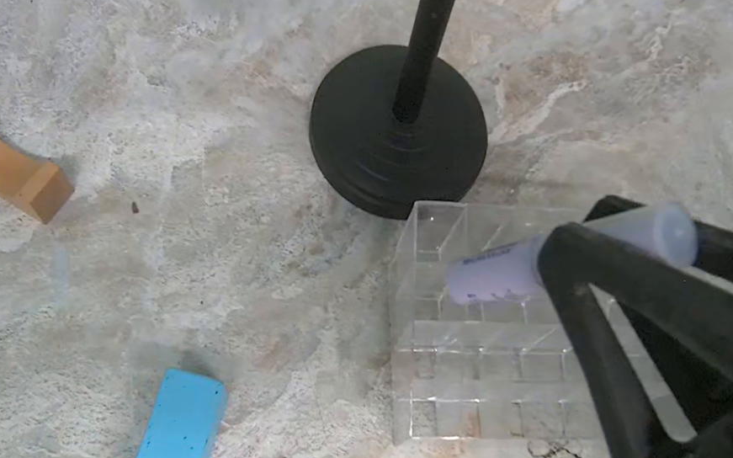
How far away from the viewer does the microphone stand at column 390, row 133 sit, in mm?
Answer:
Around 345 mm
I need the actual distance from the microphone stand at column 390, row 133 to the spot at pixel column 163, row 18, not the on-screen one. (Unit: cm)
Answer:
Around 16.8 cm
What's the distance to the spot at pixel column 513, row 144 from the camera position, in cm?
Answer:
Around 38.2 cm
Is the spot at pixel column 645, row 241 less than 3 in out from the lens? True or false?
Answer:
False
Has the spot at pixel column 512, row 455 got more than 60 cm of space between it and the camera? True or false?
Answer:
False
